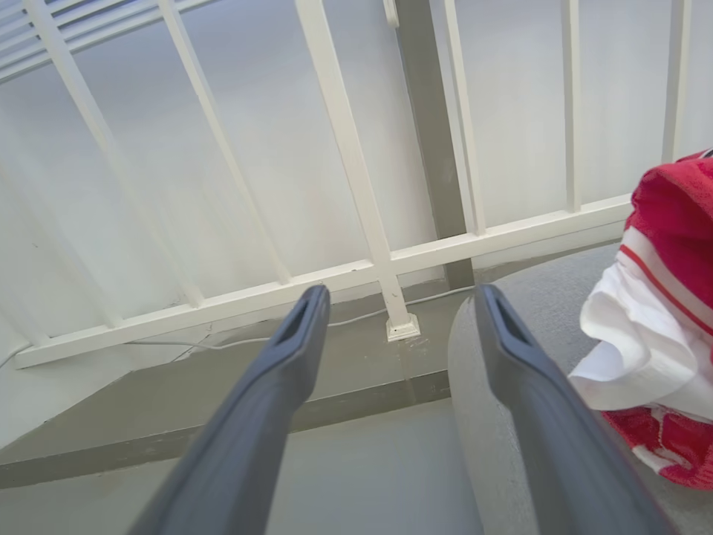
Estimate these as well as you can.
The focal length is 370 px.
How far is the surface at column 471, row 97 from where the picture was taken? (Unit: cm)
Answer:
Depth: 78.3 cm.
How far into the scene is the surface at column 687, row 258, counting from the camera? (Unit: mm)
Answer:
The surface at column 687, row 258 sits about 169 mm away.
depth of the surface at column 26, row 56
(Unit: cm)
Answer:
Close to 61.3 cm.
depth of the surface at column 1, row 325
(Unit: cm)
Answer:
80.2 cm from the camera.
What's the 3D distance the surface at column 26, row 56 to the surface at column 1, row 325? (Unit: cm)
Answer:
It's about 54.9 cm.
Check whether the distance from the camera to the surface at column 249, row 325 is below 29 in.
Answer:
no
